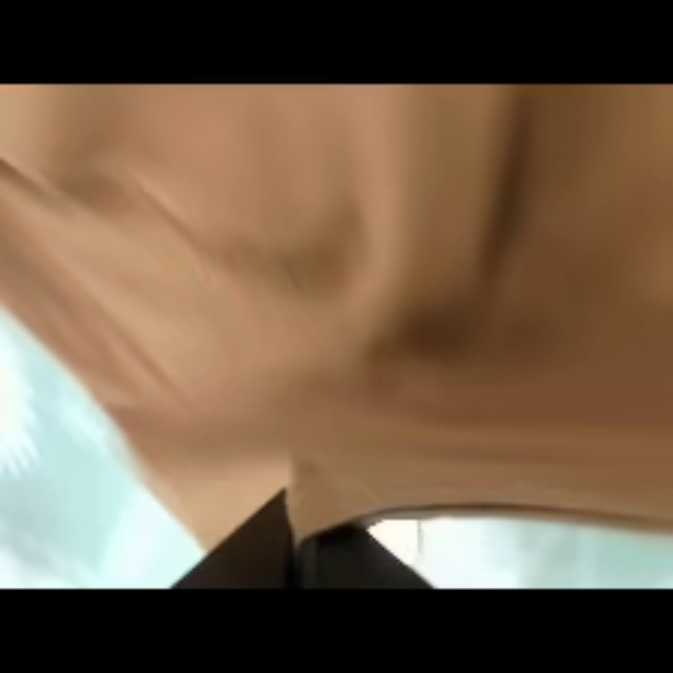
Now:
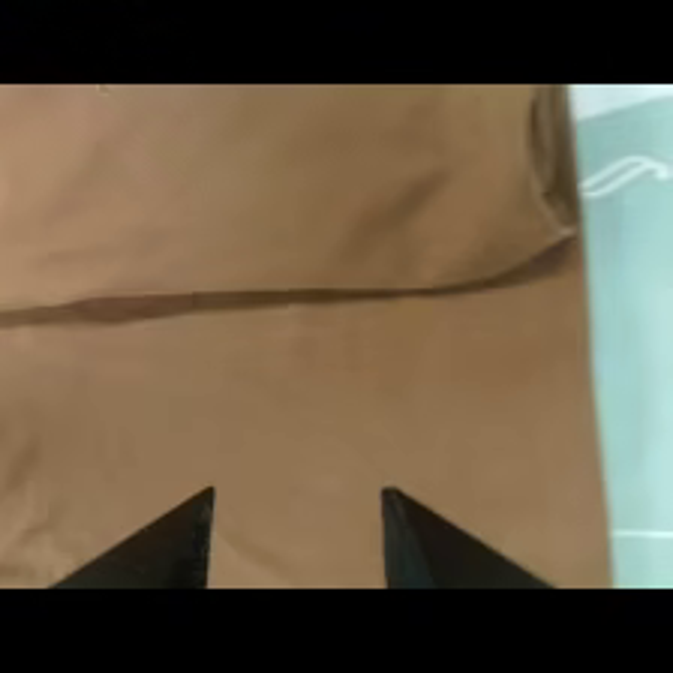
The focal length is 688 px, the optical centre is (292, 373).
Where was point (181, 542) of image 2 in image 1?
on the gripper
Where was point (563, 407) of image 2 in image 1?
out of view
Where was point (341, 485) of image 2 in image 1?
out of view
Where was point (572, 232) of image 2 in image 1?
out of view
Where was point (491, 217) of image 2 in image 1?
out of view
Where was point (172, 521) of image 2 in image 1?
on the gripper
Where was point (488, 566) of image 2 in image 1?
on the gripper
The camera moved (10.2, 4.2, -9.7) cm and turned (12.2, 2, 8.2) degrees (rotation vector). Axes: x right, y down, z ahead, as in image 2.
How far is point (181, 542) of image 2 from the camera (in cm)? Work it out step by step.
Same point in image 1: it moves with the camera, so can't triangulate
Depth ≈ 15.5 cm
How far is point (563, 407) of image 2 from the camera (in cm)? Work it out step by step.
Same point in image 1: out of view, so can't triangulate
Depth ≈ 24.0 cm
